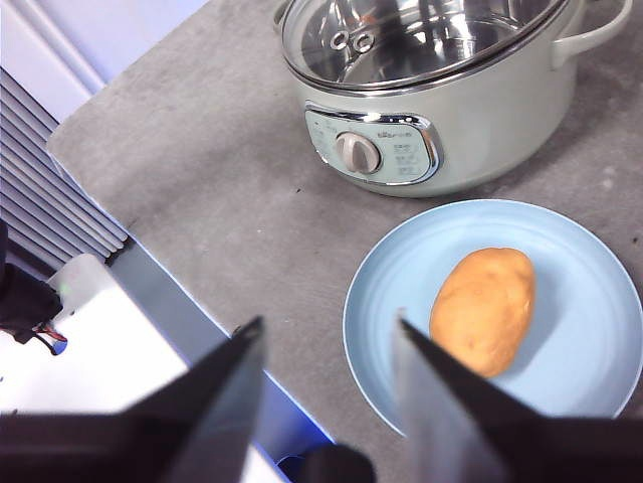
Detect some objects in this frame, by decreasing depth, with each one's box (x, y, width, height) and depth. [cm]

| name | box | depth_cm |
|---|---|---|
| glass pot lid | [282, 0, 287, 90] | 44.5 |
| white electric cooking pot | [274, 0, 358, 197] | 31.4 |
| blue plate | [344, 200, 299, 233] | 30.7 |
| orange bread roll | [430, 248, 105, 129] | 28.6 |

